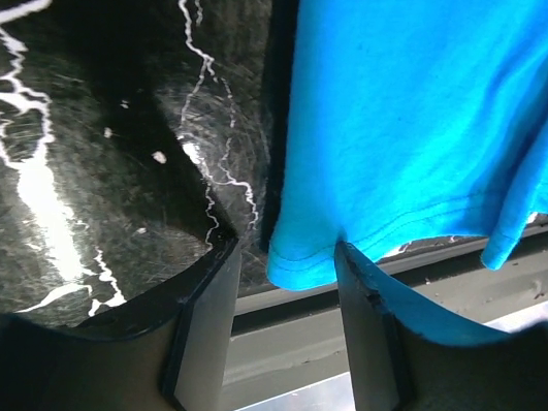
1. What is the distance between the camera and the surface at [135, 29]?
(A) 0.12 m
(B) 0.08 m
(B) 0.08 m
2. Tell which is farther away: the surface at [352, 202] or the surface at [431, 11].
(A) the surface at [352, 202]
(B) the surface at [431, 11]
(A) the surface at [352, 202]
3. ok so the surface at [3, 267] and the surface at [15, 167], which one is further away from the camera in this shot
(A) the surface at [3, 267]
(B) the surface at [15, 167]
(A) the surface at [3, 267]
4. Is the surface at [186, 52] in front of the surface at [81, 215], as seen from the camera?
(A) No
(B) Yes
(B) Yes
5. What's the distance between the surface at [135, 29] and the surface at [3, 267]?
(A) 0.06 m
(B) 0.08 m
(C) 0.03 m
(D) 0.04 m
(B) 0.08 m
